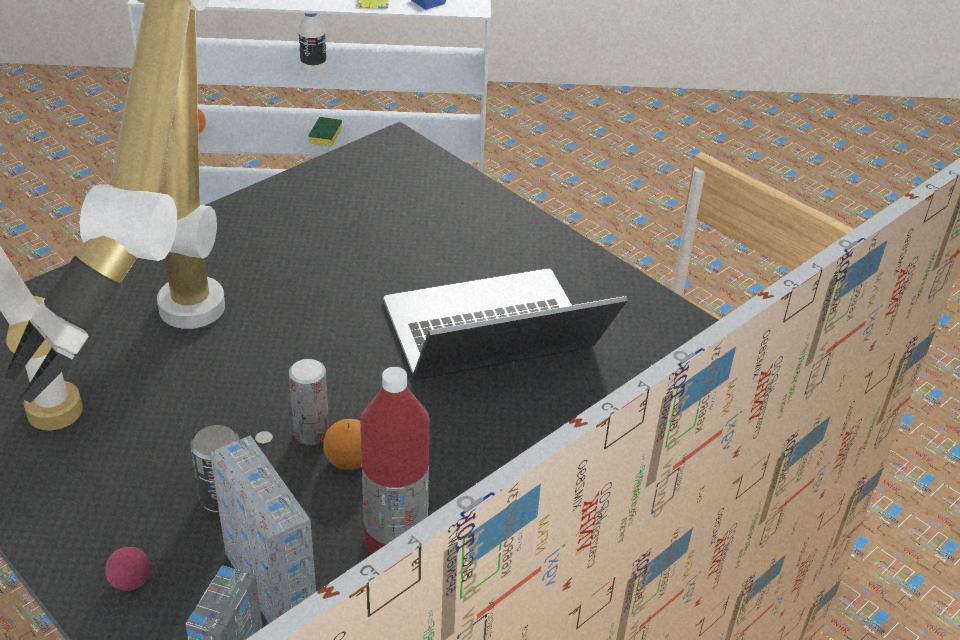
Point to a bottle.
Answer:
(394, 461)

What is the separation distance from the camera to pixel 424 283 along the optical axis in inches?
82.36

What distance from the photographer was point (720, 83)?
14.888 ft

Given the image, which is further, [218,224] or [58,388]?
[218,224]

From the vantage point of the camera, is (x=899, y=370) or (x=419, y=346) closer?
(x=899, y=370)

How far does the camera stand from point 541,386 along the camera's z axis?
74.87 inches

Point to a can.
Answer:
(309, 401)

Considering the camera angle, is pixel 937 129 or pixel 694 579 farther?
pixel 937 129

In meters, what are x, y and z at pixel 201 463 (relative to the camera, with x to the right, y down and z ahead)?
(-0.376, 0.194, 1.603)

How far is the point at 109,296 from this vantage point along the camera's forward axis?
1483mm

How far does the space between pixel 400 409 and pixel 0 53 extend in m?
3.632

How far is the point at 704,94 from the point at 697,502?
3.355m

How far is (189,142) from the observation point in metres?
1.816

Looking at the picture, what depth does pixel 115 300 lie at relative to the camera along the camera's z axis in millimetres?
2023

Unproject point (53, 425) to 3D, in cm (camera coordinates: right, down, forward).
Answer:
(-63.9, 15.8, 177.5)

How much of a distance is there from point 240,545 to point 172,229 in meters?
0.414

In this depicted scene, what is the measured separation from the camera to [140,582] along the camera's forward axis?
1.549 meters

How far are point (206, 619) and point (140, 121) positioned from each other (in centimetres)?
64.5

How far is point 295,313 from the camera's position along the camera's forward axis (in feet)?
6.613
